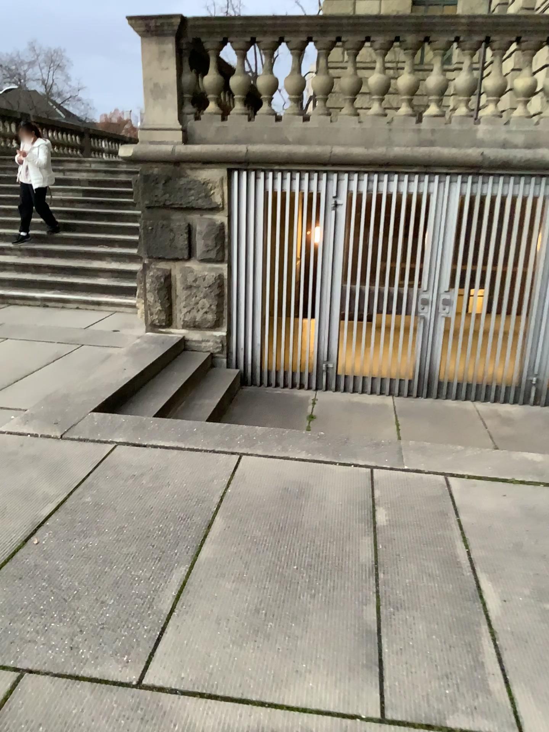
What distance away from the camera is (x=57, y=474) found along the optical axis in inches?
125

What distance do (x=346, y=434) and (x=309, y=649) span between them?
75.2 inches

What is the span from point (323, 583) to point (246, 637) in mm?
429

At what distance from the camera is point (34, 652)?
6.44 ft

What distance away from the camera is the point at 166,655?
1.98 meters

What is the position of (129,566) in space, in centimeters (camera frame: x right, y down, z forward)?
(-58, 83, 243)

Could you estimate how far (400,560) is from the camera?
2545 millimetres

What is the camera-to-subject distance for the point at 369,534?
273 centimetres

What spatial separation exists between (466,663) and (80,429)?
2596 millimetres

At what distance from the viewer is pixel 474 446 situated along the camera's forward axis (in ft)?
12.2

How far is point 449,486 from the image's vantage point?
10.5 ft

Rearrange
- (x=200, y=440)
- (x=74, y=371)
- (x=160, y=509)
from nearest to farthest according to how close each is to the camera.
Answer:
1. (x=160, y=509)
2. (x=200, y=440)
3. (x=74, y=371)

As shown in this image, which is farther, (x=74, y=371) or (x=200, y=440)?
(x=74, y=371)

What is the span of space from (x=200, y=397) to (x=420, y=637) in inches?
119

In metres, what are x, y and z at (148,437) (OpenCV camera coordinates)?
(-0.75, 0.48, 3.67)

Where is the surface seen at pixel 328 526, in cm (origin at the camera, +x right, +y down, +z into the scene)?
(26, 77, 279)

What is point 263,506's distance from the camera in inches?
116

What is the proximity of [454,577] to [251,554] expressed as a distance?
83 cm

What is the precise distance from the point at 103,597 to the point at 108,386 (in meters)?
2.49

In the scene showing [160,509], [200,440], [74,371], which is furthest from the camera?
[74,371]

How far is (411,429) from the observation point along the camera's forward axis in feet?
13.3

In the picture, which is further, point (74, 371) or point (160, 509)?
point (74, 371)
